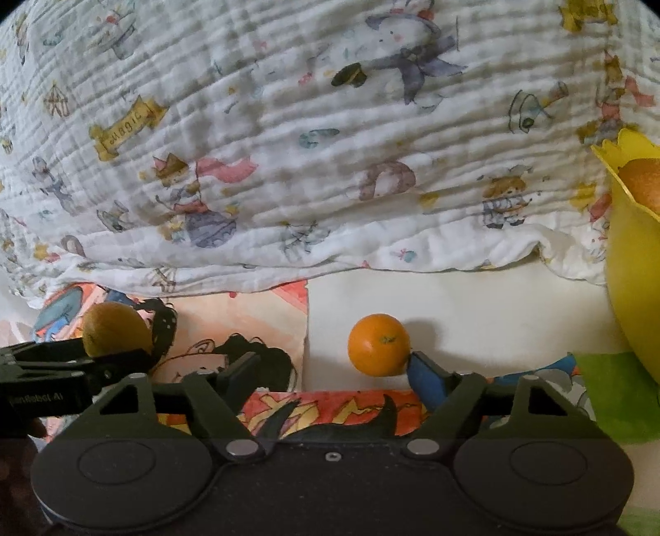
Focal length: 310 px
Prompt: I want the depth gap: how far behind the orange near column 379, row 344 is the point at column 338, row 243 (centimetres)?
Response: 6.8 cm

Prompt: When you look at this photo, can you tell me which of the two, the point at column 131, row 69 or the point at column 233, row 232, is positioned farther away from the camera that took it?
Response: the point at column 233, row 232

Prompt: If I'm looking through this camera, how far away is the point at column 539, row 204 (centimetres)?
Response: 18.2 cm

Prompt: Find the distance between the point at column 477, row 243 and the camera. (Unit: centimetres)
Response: 19.6 cm

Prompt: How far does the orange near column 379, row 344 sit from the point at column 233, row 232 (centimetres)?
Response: 13.2 cm

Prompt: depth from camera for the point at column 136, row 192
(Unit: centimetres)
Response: 18.7 cm

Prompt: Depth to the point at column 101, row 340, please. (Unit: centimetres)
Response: 16.5 cm

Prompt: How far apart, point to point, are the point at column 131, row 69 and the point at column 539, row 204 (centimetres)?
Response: 29.2 cm

